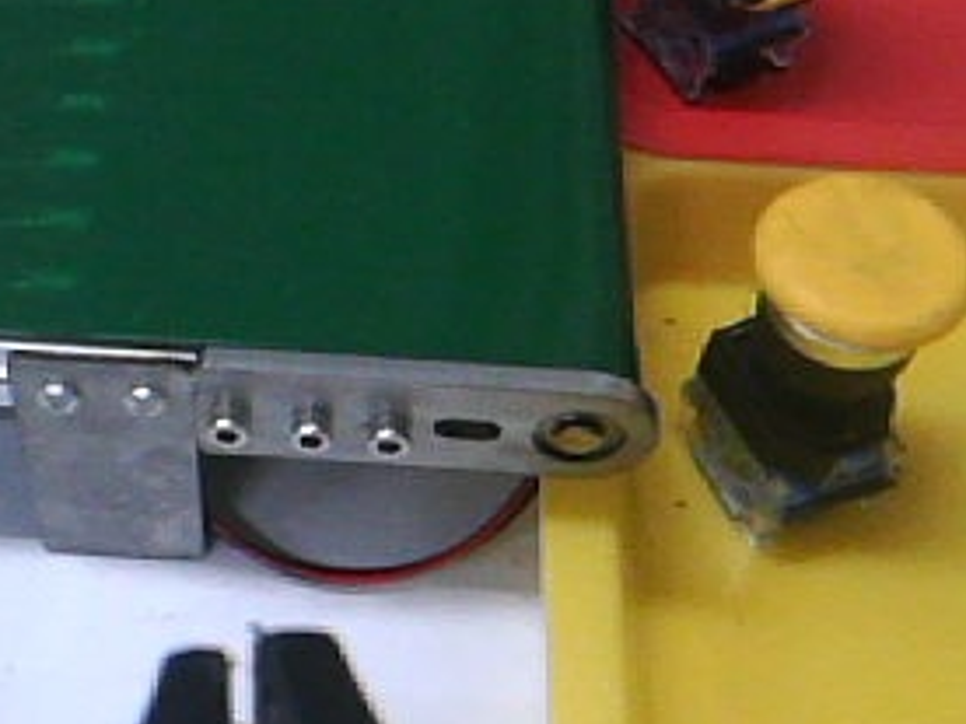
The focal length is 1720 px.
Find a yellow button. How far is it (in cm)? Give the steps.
Position in the image: (862, 260)
Opposite edges: (820, 178), (907, 350)
Span in pixels = √((907 − 820)² + (350 − 178)²) = 193 px
Real span ≈ 3.6 cm
Distance = focal length × real span / span in pixels = 1720 × 3.6 / 193 = 32.1 cm
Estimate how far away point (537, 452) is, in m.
0.309
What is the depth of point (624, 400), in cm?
29.9
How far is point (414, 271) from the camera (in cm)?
31.2
